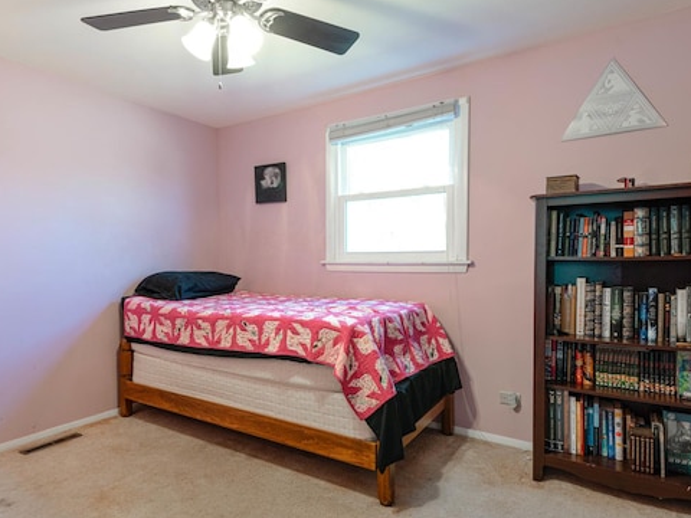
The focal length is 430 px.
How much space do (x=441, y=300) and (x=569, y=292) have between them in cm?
79

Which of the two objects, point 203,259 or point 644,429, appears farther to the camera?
point 203,259

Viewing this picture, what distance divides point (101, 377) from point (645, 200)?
3.43 m

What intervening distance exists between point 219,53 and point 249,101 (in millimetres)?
1402

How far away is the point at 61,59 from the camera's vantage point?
251 centimetres

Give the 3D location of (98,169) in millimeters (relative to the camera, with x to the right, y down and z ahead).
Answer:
(-1757, -638, 2956)

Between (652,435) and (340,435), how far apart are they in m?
1.44

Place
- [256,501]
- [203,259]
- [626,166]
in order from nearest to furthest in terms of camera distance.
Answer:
[256,501]
[626,166]
[203,259]

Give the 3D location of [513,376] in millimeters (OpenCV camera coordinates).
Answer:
(998, 710, 2681)

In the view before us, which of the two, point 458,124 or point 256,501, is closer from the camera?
point 256,501

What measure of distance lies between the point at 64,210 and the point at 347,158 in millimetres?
2017

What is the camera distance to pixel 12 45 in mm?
2316

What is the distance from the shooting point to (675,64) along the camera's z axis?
233 centimetres

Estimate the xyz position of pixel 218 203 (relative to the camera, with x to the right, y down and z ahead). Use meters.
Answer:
(-1.20, -0.51, 3.97)

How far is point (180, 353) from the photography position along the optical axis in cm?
267

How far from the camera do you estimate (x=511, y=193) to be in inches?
106

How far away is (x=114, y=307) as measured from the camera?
305 cm

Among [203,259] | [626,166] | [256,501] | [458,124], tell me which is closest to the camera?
[256,501]

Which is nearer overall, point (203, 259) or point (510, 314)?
point (510, 314)

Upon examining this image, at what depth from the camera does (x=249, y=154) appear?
3785mm

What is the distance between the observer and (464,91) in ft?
9.32

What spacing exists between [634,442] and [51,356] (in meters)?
3.32

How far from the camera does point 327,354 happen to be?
6.77 ft
